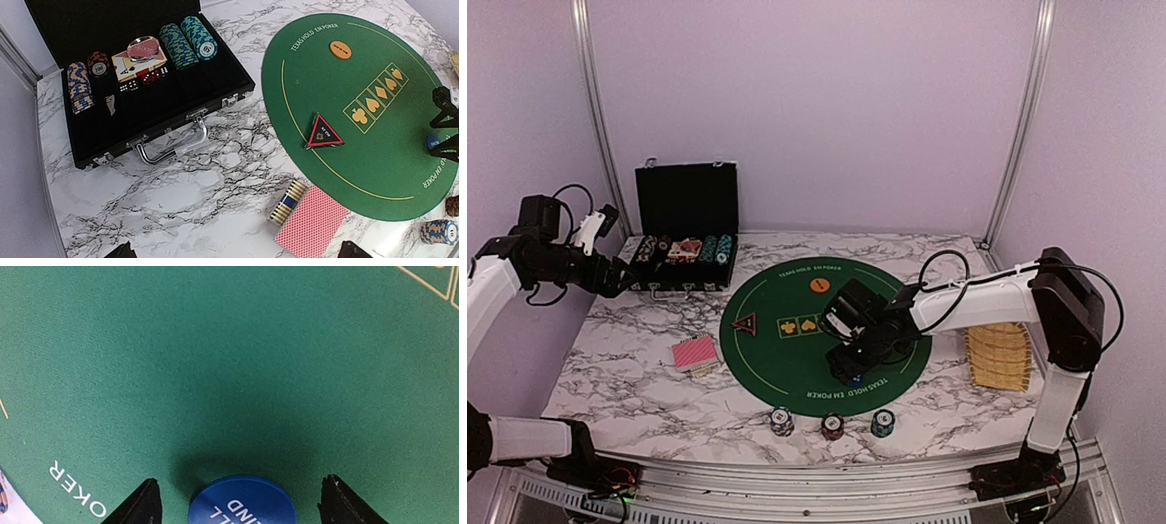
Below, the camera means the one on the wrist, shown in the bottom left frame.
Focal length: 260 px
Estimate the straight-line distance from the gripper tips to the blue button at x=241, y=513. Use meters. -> 0.015
